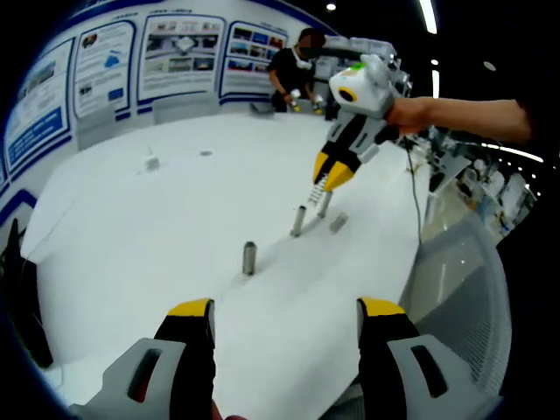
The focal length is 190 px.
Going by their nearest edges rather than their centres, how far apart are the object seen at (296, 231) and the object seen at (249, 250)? approximately 0.094 m
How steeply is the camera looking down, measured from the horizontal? approximately 38 deg
